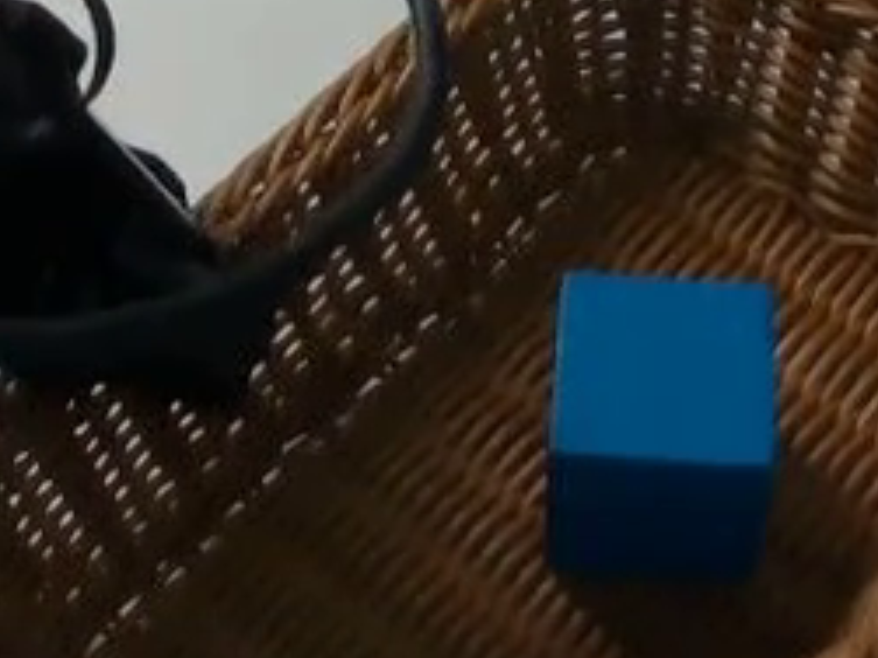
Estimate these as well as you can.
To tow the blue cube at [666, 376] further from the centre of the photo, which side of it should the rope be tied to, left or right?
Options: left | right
right
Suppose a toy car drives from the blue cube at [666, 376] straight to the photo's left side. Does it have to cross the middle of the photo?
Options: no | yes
yes
